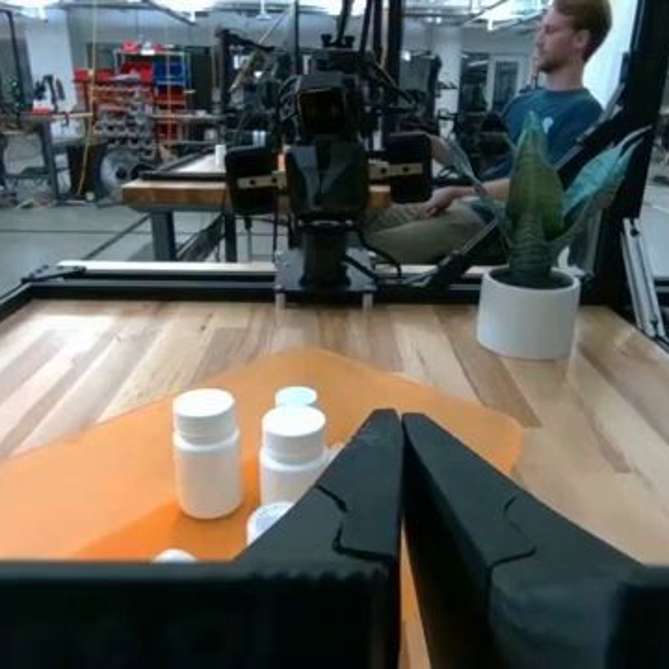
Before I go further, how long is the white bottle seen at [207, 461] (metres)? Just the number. 0.079
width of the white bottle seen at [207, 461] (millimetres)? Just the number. 39
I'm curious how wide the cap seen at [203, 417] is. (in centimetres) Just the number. 3.6
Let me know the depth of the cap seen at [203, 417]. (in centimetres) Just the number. 35.4
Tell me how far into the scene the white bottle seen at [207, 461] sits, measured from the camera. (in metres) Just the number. 0.358
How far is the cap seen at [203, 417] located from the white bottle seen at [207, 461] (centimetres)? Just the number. 2.8
